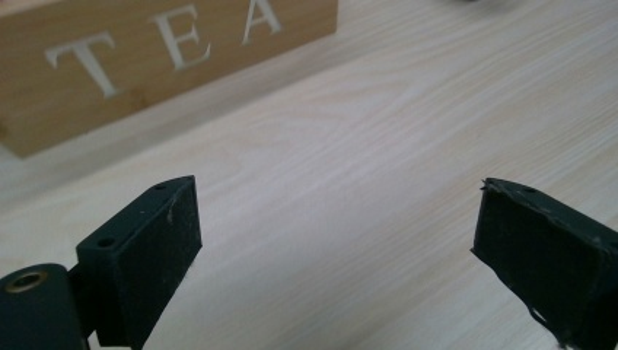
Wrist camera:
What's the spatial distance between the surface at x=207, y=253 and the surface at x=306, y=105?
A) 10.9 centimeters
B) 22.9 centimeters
A
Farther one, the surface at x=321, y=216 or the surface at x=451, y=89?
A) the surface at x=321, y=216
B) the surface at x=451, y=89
B
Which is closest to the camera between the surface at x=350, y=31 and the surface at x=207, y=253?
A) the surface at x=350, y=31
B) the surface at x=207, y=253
B
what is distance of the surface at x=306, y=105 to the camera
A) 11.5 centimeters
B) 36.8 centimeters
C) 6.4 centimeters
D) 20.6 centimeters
D
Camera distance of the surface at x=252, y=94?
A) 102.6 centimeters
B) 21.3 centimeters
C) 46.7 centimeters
B
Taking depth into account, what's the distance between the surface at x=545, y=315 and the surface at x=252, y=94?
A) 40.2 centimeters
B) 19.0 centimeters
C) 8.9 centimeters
B
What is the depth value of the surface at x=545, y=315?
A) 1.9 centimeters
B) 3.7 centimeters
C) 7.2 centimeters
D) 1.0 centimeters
C
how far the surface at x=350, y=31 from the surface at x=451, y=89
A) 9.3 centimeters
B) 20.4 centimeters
A
